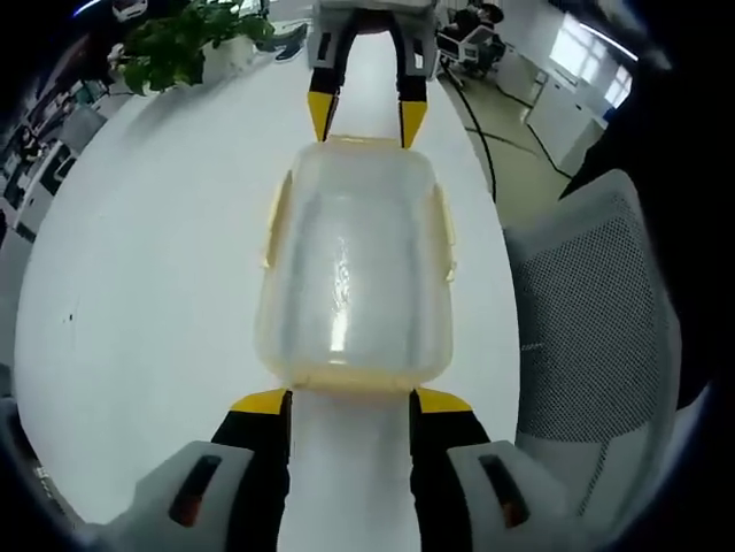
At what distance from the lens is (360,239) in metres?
0.199

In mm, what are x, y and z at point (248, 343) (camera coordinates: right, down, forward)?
(-95, 55, 184)

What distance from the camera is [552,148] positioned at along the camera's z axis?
1.638m

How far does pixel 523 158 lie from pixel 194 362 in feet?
7.827

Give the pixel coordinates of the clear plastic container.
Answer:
[355, 265]

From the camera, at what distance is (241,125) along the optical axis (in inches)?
11.55

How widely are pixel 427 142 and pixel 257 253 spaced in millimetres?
269

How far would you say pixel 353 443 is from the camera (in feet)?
0.526

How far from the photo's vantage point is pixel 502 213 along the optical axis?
131.9 cm

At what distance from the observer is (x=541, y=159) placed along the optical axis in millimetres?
1647

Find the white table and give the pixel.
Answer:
(138, 286)

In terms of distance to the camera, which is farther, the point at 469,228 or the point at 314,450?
the point at 469,228

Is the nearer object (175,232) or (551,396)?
(551,396)

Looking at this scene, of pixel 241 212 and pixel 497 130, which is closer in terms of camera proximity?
pixel 241 212

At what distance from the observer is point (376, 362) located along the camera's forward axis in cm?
16.1

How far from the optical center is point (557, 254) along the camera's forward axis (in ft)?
0.651

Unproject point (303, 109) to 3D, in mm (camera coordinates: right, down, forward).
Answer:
(-92, -266, 312)

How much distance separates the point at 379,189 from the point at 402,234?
0.148ft

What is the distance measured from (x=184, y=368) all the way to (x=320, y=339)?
0.139 m

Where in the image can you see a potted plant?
[172, 41]

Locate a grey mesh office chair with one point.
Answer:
[592, 312]
